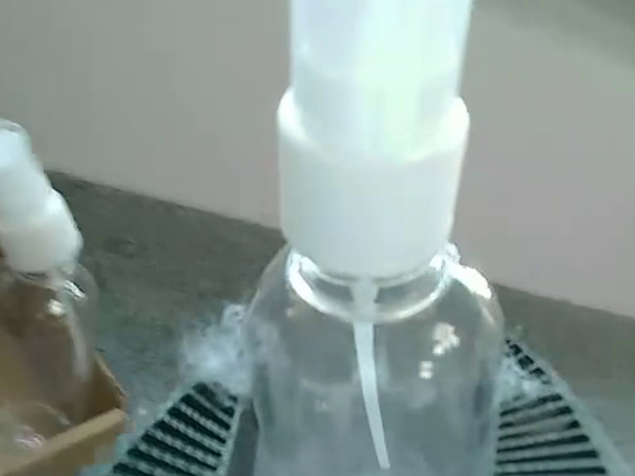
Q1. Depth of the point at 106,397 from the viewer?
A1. About 9.7 in

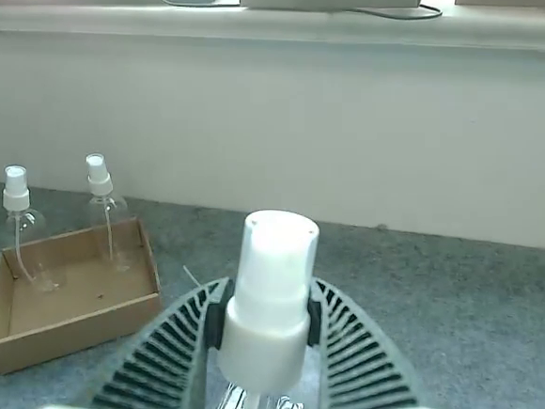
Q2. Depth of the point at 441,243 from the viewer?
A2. About 20.7 in

